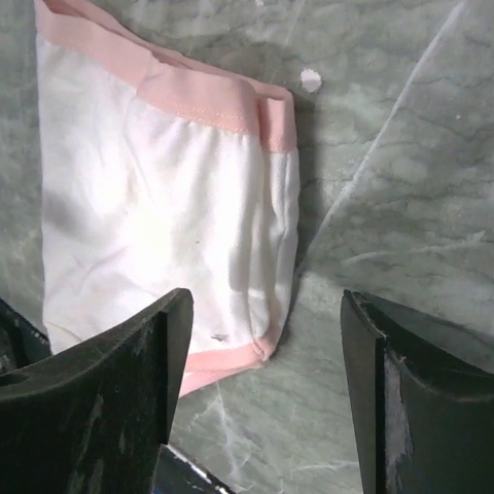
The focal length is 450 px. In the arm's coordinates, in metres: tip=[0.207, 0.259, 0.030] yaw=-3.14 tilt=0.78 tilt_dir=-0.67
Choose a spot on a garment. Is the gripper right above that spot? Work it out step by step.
Garment: at (169, 151)
Going straight down, the gripper lands at: (293, 284)
Offset right in the picture ~ -0.037 m
Offset up in the picture ~ 0.046 m
Picture right, in the arm's axes = (cos(yaw), sin(yaw)) = (cos(-3.14), sin(-3.14)) = (-1.000, -0.002)
Picture up, in the arm's axes = (-sin(yaw), cos(yaw)) = (0.002, -1.000)
Move = offset right * picture right + offset up * picture up = -0.037 * (-1.000, -0.002) + 0.046 * (0.002, -1.000) = (0.037, -0.046) m
Goal = tip + move = (0.207, 0.259) + (0.037, -0.046) = (0.244, 0.213) m
Distance to move = sqrt(0.037**2 + (-0.046)**2) = 0.059 m
Lined up (within 0.02 m)? 0.059 >= 0.02, so no
